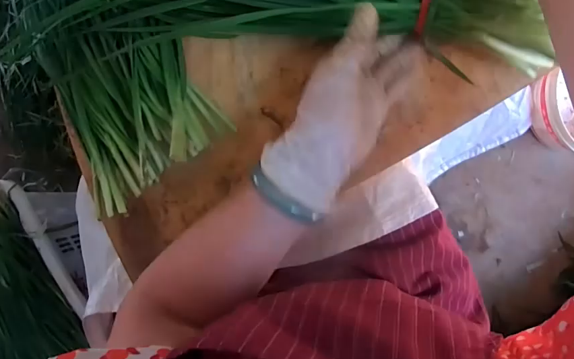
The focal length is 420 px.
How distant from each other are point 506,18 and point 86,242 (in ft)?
1.860

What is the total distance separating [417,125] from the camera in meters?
0.352

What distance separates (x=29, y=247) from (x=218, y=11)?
52.8cm

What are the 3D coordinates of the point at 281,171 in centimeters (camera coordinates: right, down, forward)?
(-0.4, -0.6, 28.8)

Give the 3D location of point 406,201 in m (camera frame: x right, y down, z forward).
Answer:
(0.112, 0.023, 0.384)

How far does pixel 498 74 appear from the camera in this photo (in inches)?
13.19

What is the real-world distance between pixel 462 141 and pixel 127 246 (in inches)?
25.36

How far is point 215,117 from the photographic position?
14.79 inches

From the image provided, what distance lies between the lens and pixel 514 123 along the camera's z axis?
2.318ft

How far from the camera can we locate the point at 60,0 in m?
0.357

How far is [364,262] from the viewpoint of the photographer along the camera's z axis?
1.254ft

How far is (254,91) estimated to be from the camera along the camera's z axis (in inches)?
14.71

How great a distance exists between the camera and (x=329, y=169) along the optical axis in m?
0.290

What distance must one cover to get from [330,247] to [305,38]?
7.55 inches

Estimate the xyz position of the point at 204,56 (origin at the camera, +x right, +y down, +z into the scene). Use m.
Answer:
(-0.082, -0.116, 0.383)

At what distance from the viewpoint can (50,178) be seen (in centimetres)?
97.3
